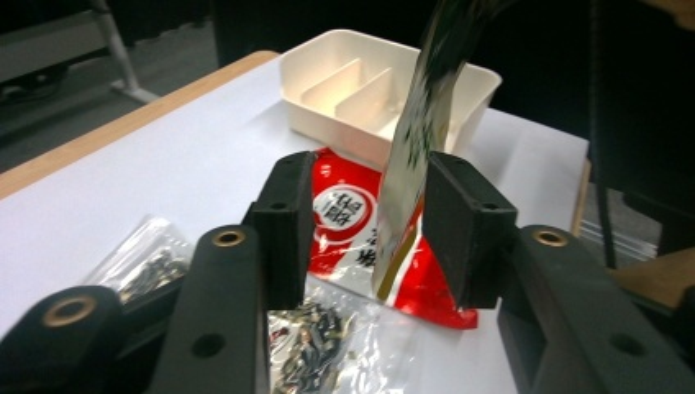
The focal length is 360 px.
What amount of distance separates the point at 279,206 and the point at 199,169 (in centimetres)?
35.8

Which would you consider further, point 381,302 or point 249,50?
point 249,50

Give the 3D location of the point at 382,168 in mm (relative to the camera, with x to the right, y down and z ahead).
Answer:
(40, -33, 409)

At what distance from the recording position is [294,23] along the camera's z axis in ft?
3.73

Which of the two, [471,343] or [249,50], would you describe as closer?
[471,343]

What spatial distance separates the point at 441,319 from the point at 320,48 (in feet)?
1.21

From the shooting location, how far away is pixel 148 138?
1.457 feet

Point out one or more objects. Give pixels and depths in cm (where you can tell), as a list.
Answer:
- red packet (353, 222): 35.4 cm
- pouch (413, 155)
- white divided tray (369, 87): 44.7 cm

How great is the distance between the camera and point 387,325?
0.921 ft

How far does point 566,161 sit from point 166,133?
1.682 ft

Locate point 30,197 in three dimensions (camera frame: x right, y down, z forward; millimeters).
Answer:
(-325, 1, 361)

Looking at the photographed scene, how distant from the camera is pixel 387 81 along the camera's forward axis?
1.568 feet

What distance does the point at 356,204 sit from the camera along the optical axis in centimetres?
37.6

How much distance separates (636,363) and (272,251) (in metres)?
0.07

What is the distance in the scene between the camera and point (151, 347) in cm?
6.5

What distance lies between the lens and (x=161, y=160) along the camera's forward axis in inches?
16.33

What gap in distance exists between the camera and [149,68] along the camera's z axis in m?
1.98

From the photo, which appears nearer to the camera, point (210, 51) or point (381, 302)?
point (381, 302)
